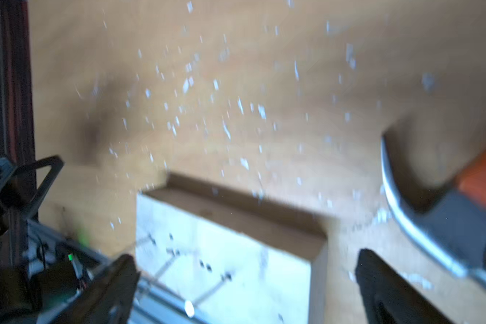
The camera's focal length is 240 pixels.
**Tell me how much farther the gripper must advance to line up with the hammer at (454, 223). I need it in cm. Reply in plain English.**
3.8 cm more.

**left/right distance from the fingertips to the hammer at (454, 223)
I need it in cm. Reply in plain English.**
Roughly 11.9 cm to the right for the hammer at (454, 223).

